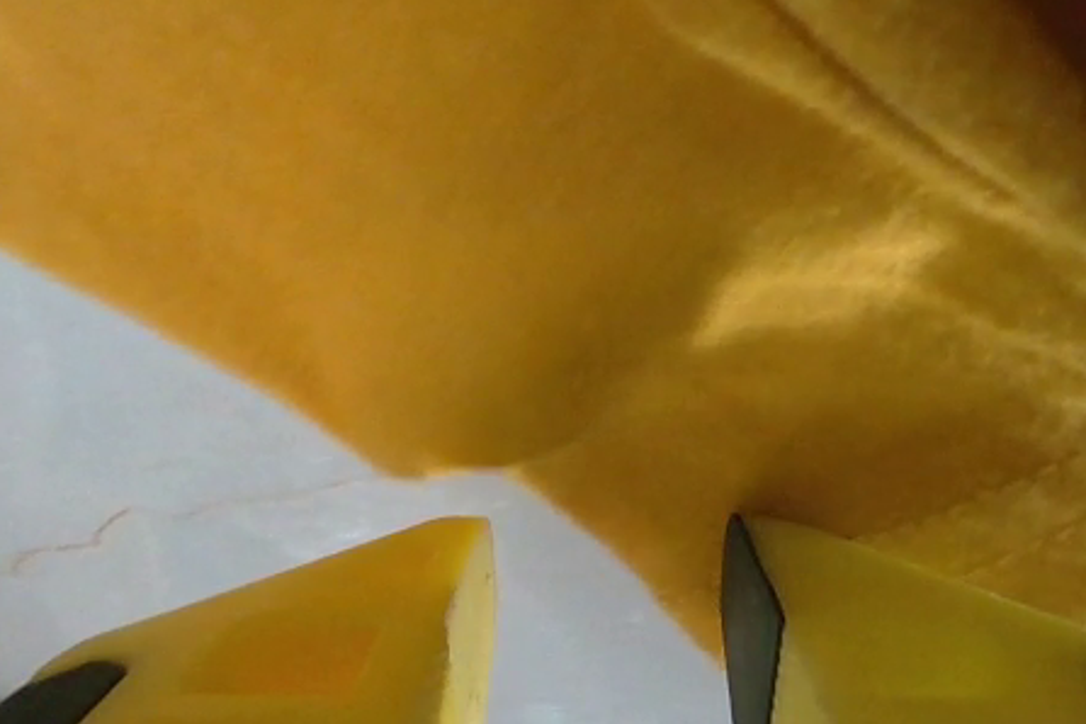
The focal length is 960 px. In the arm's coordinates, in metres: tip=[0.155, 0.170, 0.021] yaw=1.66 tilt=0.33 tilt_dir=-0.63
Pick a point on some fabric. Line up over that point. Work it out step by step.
Fabric: at (688, 83)
Where the gripper would land: (635, 478)
Offset right in the picture ≈ 0.002 m
Offset up in the picture ≈ 0.046 m
Picture right, in the arm's axes = (cos(yaw), sin(yaw)) = (cos(1.66), sin(1.66)) = (-0.089, 0.996)
Picture up, in the arm's axes = (-sin(yaw), cos(yaw)) = (-0.996, -0.089)
Move = offset right × picture right + offset up × picture up = 0.002 × (-0.089, 0.996) + 0.046 × (-0.996, -0.089) = (-0.046, -0.002) m
New position = tip + move = (0.155, 0.170) + (-0.046, -0.002) = (0.109, 0.168) m
Length of the move = √((-0.046)² + (-0.002)²) = 0.046 m
Already lined up (within 0.02 m)? 0.046 ≥ 0.02, so no
